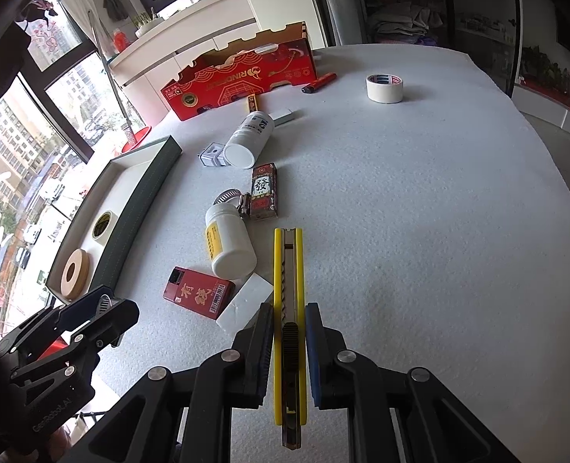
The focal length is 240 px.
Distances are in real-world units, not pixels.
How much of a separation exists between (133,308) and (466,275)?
0.776ft

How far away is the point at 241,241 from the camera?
6.94 inches

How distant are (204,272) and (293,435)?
15.8 cm

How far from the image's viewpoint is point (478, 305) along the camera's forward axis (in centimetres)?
12.4

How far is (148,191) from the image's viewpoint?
29.2cm

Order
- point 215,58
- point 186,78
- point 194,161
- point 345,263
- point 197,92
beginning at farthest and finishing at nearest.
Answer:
point 215,58, point 186,78, point 197,92, point 194,161, point 345,263

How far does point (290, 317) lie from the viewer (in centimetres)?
11.4

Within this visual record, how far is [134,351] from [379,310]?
230mm

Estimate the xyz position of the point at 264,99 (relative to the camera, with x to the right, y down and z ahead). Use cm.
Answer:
(-3.7, -23.2, 37.2)

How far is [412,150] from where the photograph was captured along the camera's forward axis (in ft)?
0.711

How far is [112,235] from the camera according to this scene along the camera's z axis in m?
0.237

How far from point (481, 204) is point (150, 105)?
1.880 metres

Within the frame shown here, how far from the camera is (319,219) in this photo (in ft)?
0.668

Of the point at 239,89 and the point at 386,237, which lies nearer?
the point at 386,237

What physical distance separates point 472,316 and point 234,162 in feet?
0.895

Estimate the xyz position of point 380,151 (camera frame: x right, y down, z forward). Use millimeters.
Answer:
(99, -86, 228)

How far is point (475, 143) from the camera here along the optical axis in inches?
7.87

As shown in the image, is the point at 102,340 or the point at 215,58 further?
the point at 215,58

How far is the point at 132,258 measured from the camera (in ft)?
0.829

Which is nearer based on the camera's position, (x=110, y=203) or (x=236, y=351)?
(x=236, y=351)

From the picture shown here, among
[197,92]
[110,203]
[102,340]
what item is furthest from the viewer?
[197,92]

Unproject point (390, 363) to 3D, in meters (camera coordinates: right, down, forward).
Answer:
(0.069, 0.084, 0.127)

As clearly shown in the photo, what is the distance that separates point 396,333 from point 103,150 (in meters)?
1.556
